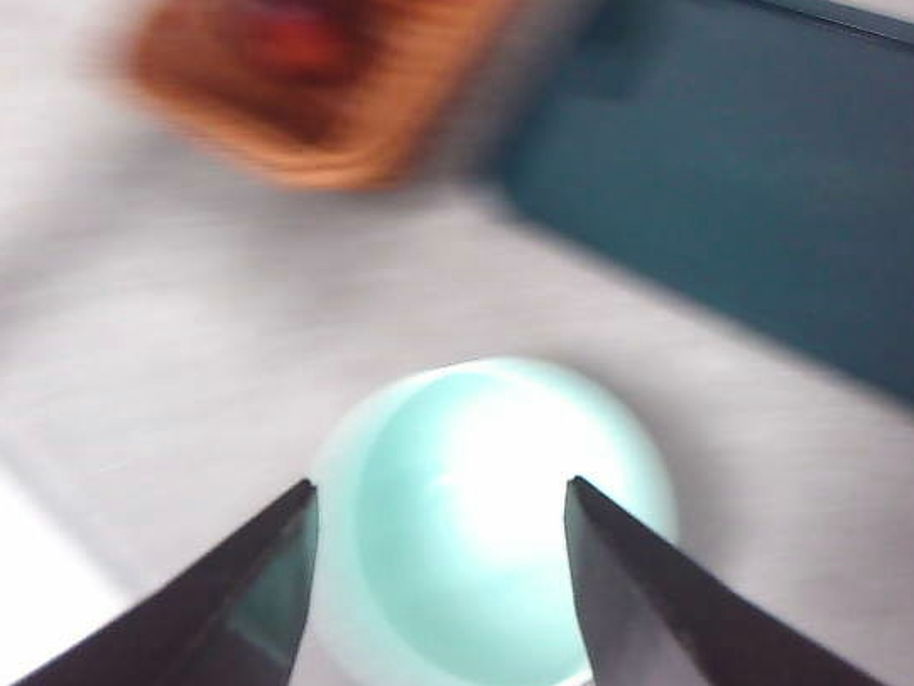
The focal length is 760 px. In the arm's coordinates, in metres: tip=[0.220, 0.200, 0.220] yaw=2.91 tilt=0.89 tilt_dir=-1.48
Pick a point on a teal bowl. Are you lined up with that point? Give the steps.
Teal bowl: at (445, 602)
Going straight down, the gripper lands at: (622, 618)
Error right in the image ~ -0.070 m
Error up in the image ~ 0.007 m
Image right, in the arm's axes = (cos(yaw), sin(yaw)) = (cos(2.91), sin(2.91)) = (-0.973, 0.230)
Image up, in the arm's axes = (-sin(yaw), cos(yaw)) = (-0.230, -0.973)
Move = error right * image right + error up * image up = -0.070 * (-0.973, 0.230) + 0.007 * (-0.230, -0.973) = (0.067, -0.023) m
New position = tip + move = (0.220, 0.200) + (0.067, -0.023) = (0.287, 0.177) m
Length of the move = sqrt(0.067**2 + (-0.023)**2) = 0.071 m
Lined up (within 0.02 m)? 0.071 >= 0.02, so no
